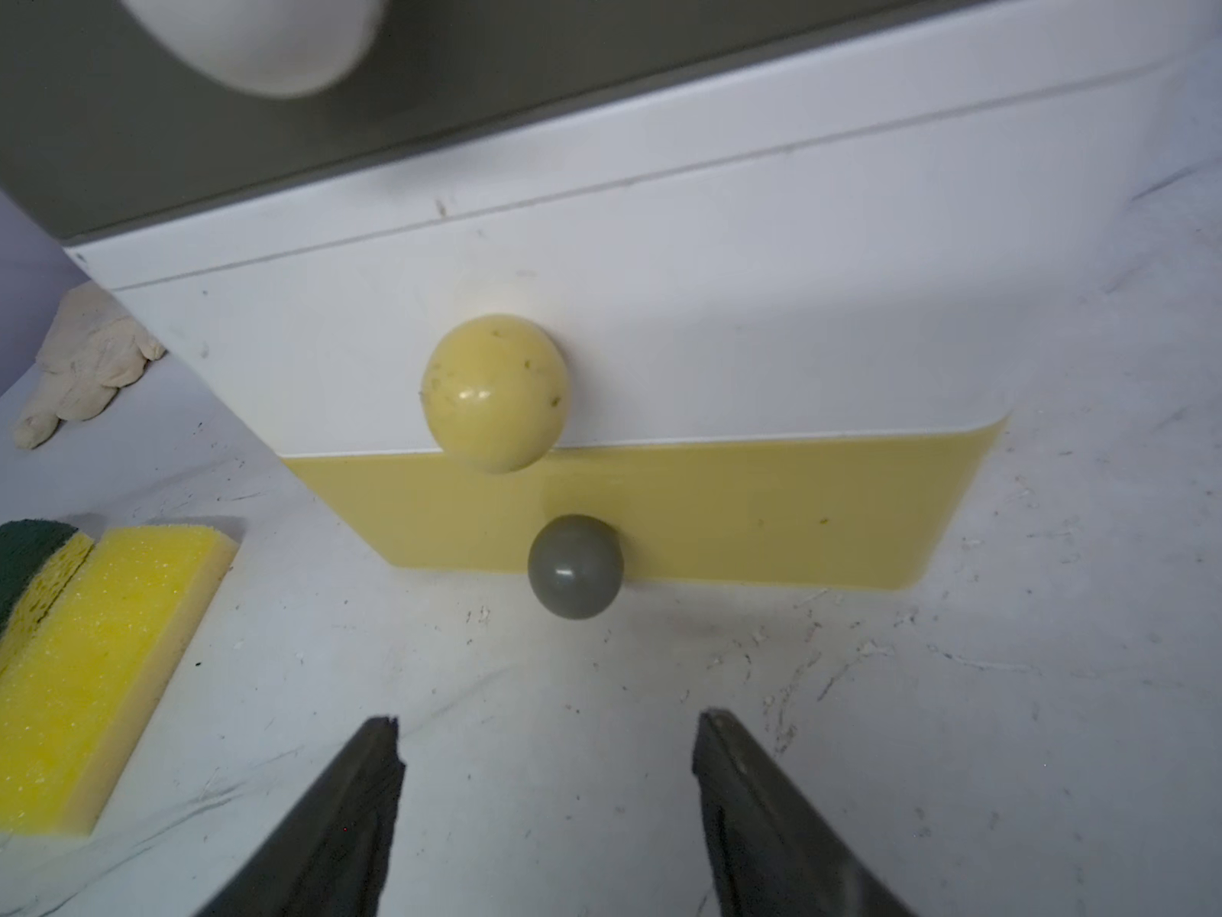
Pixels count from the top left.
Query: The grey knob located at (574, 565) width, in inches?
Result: 1.1
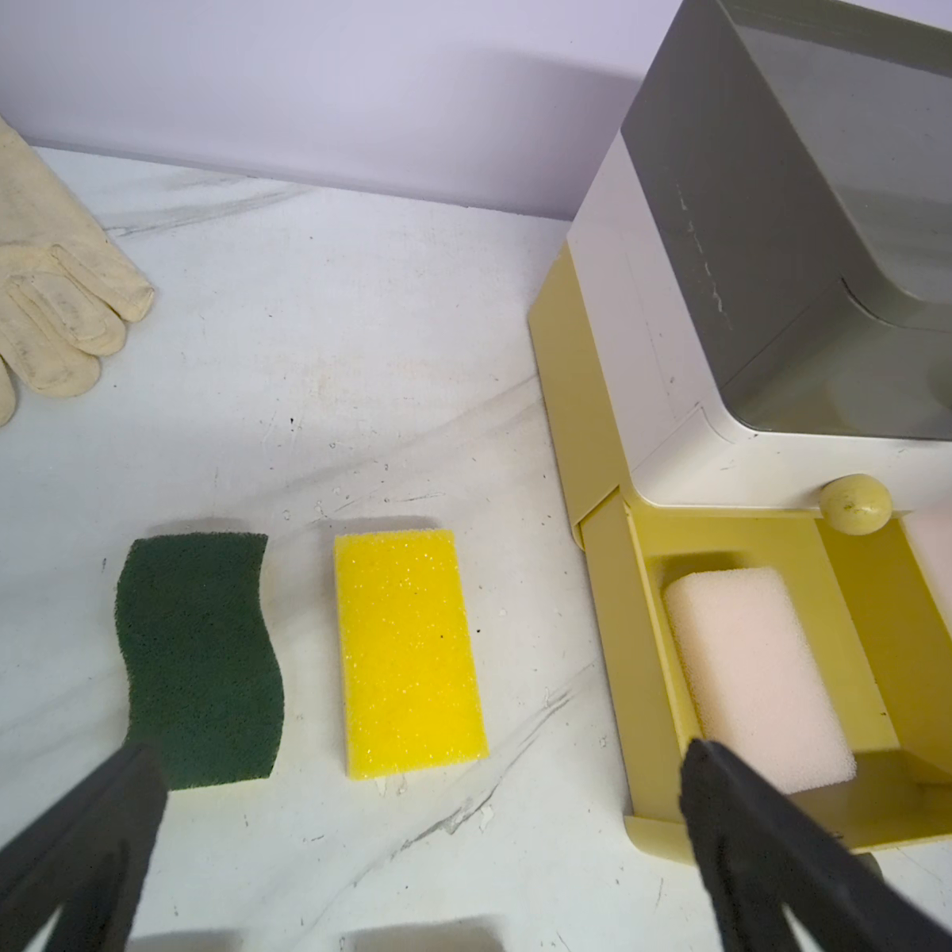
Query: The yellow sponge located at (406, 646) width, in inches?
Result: 2.6
